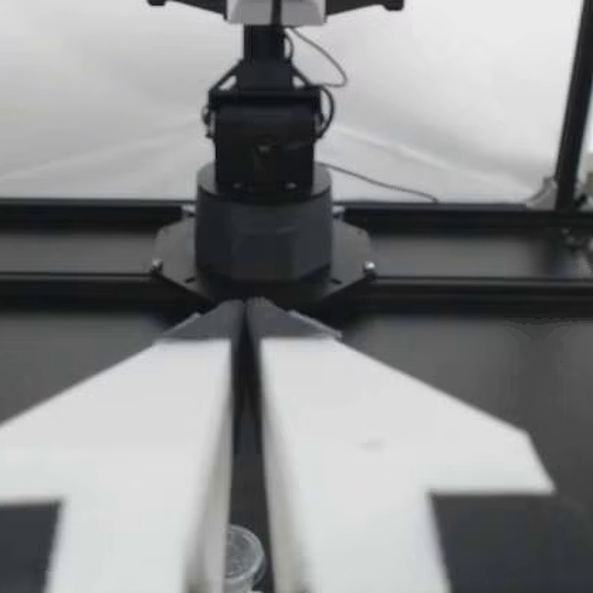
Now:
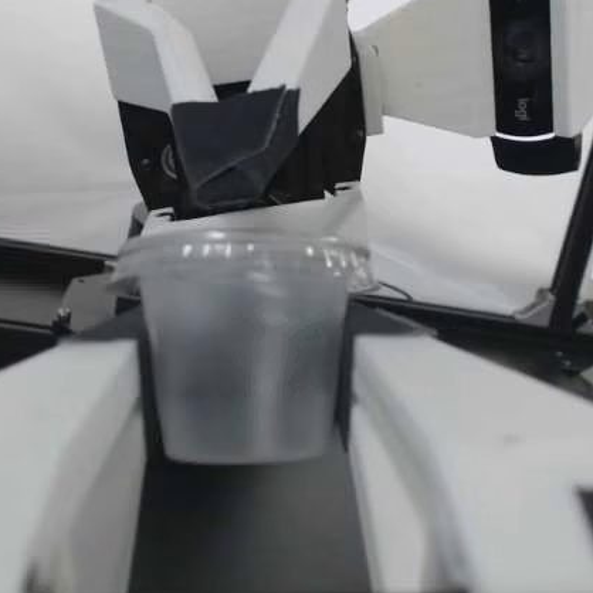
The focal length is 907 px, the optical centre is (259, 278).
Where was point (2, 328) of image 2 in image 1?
[111, 281]
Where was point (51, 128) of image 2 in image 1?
[121, 96]
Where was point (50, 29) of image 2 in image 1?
[106, 15]
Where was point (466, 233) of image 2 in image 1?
[479, 135]
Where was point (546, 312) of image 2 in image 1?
[551, 198]
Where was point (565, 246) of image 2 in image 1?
[563, 138]
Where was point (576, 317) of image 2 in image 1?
[577, 198]
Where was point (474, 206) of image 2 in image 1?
[483, 112]
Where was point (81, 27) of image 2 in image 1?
[131, 10]
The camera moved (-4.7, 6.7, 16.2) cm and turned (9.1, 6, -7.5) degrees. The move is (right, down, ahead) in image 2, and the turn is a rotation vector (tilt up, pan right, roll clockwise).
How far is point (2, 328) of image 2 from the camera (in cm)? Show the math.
Same point in image 1: (111, 281)
Lens distortion: small
Without the rotation = (111, 281) rotated by (-9.1, -6, 7.5) degrees = (0, 401)
Disparity in y = 401 − 328 = 73 px
Pixels from centre = 401 − 278 = 123 px
Depth = (focal length × move down − pixels from centre × move ahead) ÷ disparity = (907 × 6.7 − 123 × 16.2) ÷ 73 = (6076.9 − 1992.6) ÷ 73 = 4084.3 ÷ 73 = 55.9 cm
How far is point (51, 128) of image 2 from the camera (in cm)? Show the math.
Same point in image 1: (121, 96)
Lens distortion: small
Without the rotation = (121, 96) rotated by (-9.1, -6, 7.5) degrees = (42, 217)
Disparity in y = 217 − 128 = 89 px
Pixels from centre = 217 − 278 = -61 px
Depth = (focal length × move down − pixels from centre × move ahead) ÷ disparity = (907 × 6.7 − (-61) × 16.2) ÷ 89 = (6076.9 − (-988.2)) ÷ 89 = 7065.1 ÷ 89 = 79.4 cm
